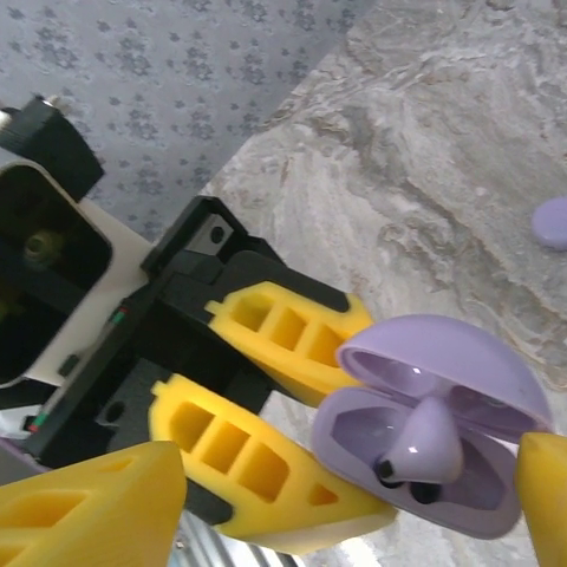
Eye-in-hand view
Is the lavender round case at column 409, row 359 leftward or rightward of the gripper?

right

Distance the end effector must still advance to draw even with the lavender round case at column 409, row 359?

0.012 meters

